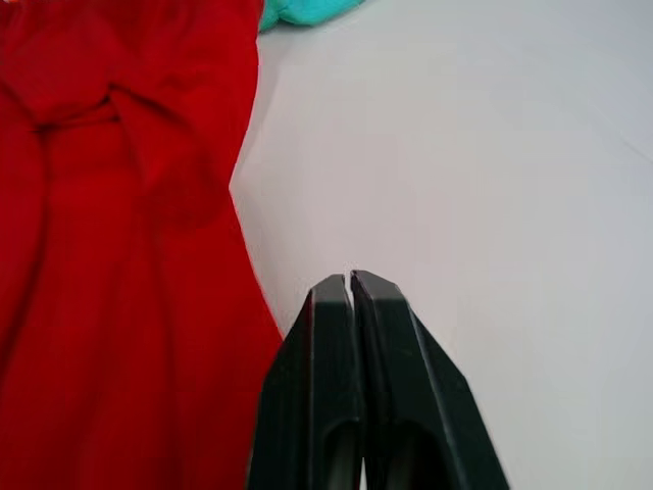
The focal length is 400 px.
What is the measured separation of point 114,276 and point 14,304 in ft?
0.110

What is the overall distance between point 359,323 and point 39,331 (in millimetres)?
129

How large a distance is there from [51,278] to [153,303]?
0.137 ft

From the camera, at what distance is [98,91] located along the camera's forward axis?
211 millimetres

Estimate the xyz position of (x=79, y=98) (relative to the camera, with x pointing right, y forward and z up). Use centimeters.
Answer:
(-13.0, 20.7, 7.5)

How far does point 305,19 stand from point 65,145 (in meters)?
0.193

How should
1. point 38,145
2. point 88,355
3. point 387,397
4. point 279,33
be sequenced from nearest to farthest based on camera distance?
point 387,397, point 88,355, point 38,145, point 279,33

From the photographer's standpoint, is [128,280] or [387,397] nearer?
[387,397]

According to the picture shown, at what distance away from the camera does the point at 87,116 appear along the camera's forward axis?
0.205 m

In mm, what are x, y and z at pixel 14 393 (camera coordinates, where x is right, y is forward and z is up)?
(-103, 130, -50)

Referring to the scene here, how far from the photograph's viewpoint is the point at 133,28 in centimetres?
25.1

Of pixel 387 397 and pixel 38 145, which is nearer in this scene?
pixel 387 397

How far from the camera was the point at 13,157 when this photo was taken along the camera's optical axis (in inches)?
7.35

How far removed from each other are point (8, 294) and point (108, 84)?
12.6 cm

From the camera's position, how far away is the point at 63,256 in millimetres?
160

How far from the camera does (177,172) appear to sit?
0.186 metres

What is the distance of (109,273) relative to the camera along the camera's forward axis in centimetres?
15.9

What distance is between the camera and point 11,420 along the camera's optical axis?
12.7 centimetres

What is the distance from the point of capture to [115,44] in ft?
0.789

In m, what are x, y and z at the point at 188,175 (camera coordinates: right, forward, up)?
(-0.065, 0.186, 0.031)

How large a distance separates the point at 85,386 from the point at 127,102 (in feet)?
0.469

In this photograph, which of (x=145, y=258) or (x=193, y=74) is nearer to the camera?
(x=145, y=258)

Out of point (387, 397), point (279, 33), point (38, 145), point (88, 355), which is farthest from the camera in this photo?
point (279, 33)
